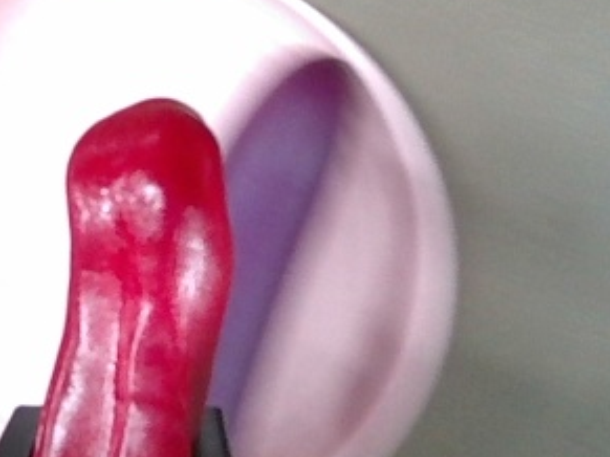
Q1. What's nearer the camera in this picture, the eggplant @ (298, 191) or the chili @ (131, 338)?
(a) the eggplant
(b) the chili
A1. (b) the chili

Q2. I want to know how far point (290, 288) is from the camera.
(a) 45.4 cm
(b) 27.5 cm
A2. (b) 27.5 cm

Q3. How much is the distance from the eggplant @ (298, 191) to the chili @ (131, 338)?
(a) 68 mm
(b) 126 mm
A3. (b) 126 mm

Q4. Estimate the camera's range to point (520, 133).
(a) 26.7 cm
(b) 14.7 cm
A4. (a) 26.7 cm

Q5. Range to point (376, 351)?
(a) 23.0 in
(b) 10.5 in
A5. (b) 10.5 in

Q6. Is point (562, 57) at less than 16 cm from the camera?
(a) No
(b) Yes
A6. (a) No

